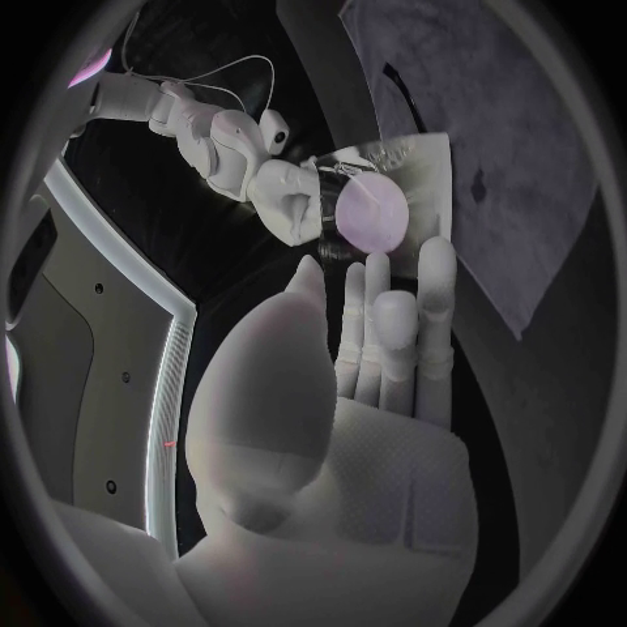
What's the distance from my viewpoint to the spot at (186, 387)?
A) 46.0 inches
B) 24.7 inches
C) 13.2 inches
A

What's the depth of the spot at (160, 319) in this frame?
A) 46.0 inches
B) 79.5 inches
A

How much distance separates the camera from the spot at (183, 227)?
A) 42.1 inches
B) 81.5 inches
A

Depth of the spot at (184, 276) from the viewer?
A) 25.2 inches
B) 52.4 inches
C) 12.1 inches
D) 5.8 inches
B

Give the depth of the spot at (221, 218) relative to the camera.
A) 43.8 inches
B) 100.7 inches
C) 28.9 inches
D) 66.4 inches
A

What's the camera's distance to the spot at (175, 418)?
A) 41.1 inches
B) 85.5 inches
A

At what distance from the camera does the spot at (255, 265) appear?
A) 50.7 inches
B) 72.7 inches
A

